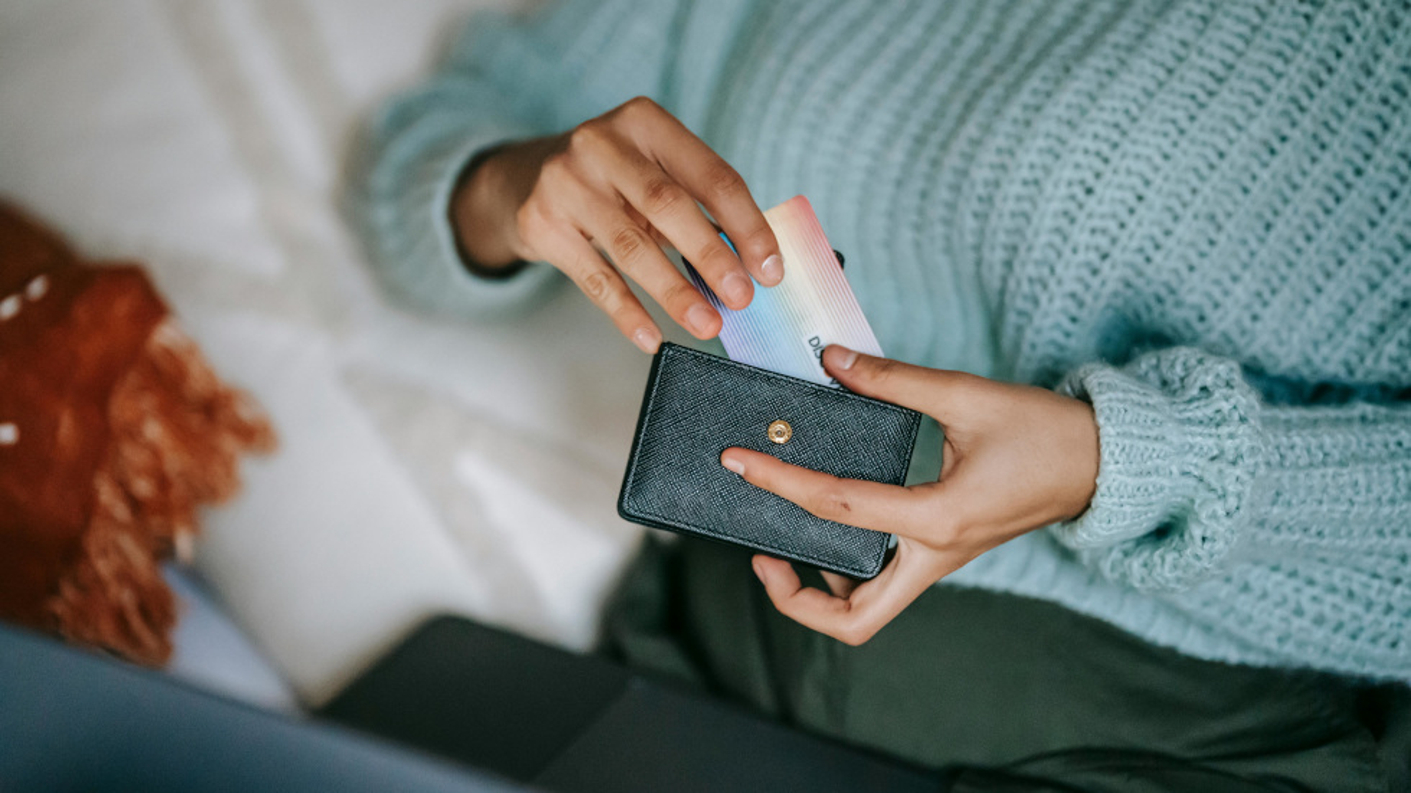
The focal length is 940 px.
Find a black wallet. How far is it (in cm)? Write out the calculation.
Pixel: (768, 426)
Edges: (638, 432), (900, 484)
Apparent size = √((900 - 638)² + (484 - 432)²) = 267 px
True size ≈ 10.6 cm
Distance = focal length · true size / apparent size = 940 · 10.6 / 267 = 37.3 cm
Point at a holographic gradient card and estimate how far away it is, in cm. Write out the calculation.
Pixel: (795, 304)
Edges: (789, 373), (807, 199)
Apparent size = √((807 - 789)² + (373 - 199)²) = 175 px
True size ≈ 6.9 cm
Distance = focal length · true size / apparent size = 940 · 6.9 / 175 = 37.1 cm
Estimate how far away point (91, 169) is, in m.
0.554
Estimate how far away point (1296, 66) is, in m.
0.419
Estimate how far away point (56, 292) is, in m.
0.486
